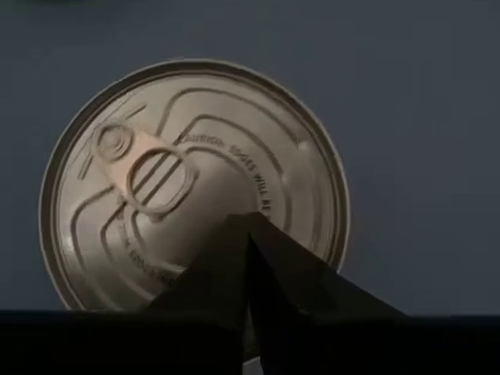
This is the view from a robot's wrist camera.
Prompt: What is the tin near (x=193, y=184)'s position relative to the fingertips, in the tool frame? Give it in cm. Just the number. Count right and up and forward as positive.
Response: -1.4, 0.9, 1.0

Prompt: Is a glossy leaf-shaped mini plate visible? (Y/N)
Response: N

